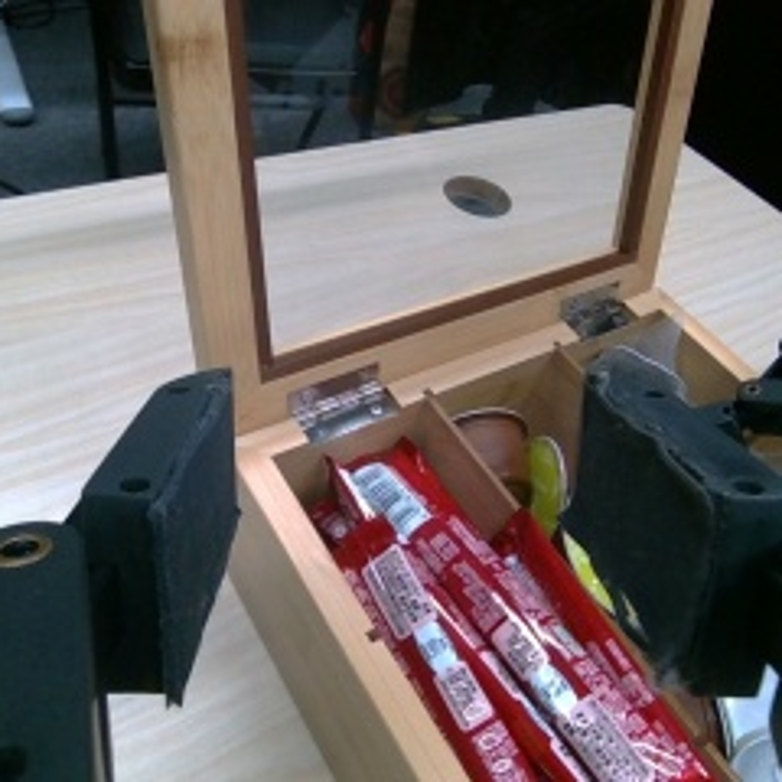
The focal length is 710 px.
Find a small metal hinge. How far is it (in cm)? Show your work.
Location: (347, 399)
Edge pixels: (334, 379), (353, 428)
Size in pixels = √((353 - 334)² + (428 - 379)²) = 53 px
Real size ≈ 1.9 cm
Depth = focal length × real size / size in pixels = 710 × 1.9 / 53 = 25.5 cm
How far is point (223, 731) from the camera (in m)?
0.25
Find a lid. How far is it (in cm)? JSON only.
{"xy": [392, 252], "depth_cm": 25.6}
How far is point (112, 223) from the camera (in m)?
0.42
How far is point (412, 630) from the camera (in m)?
0.20
